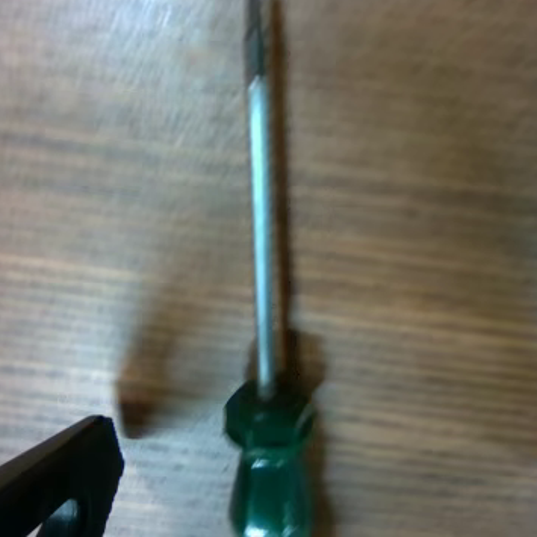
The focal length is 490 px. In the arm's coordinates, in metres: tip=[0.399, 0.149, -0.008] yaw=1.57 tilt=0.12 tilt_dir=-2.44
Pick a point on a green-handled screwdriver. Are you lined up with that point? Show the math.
Green-handled screwdriver: at (270, 413)
Going straight down, the gripper lands at: (335, 418)
Offset right in the picture: about -0.011 m
Offset up in the picture: about 0.010 m
Picture right, in the arm's axes = (cos(yaw), sin(yaw)) = (cos(1.57), sin(1.57)) = (0.001, 1.000)
Picture up, in the arm's axes = (-sin(yaw), cos(yaw)) = (-1.000, 0.001)
Move = offset right * picture right + offset up * picture up = -0.011 * (0.001, 1.000) + 0.010 * (-1.000, 0.001) = (-0.010, -0.011) m
New position = tip + move = (0.399, 0.149) + (-0.010, -0.011) = (0.389, 0.138) m
Distance to move = sqrt((-0.010)^2 + (-0.011)^2) = 0.015 m
Lined up (within 0.02 m)? 0.015 < 0.02, so yes
